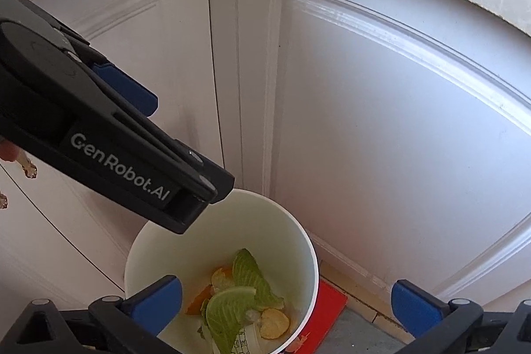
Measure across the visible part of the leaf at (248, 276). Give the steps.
True size ≈ 11.5 cm
Edges: (235, 257), (270, 307)
Size in pixels = √((270 - 235)² + (307 - 257)²) = 61 px
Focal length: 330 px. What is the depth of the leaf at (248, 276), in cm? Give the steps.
Depth = focal length · true size / size in pixels = 330 · 11.5 / 61 = 62.2 cm
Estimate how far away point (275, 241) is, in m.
0.51
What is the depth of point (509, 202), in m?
0.35
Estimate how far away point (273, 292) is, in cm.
61.5
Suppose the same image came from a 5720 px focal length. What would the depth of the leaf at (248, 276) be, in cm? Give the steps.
Depth = focal length · true size / size in pixels = 5720 · 11.5 / 61 = 1078.4 cm
